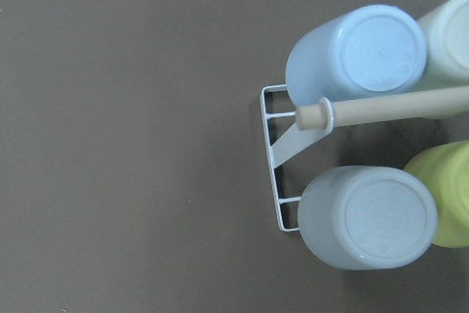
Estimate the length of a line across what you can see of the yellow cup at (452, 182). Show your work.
Physical span ~ 6.8 cm
Edges: (446, 144), (463, 246)
Span in pixels = sqrt((463 - 446)**2 + (246 - 144)**2) = 103 px
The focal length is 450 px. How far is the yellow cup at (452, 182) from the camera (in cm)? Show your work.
Distance from the camera = focal length * physical span / span in pixels = 450 * 6.8 / 103 = 29.7 cm
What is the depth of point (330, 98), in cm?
29.2
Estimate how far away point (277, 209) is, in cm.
40.0
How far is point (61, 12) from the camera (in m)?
0.425
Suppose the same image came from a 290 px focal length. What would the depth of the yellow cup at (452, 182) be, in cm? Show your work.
Distance from the camera = focal length * physical span / span in pixels = 290 * 6.8 / 103 = 19.1 cm
